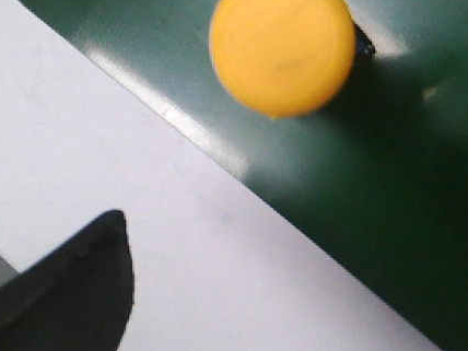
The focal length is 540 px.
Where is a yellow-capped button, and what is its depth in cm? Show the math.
Pixel: (281, 28)
Endpoints: (210, 42), (354, 42)
Apparent span = 354 - 210 = 144 px
Real span ≈ 3.2 cm
Depth = focal length · real span / apparent span = 540 · 3.2 / 144 = 12.0 cm
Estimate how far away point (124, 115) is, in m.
0.298
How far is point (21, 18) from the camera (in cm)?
30.4
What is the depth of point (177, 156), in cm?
29.4
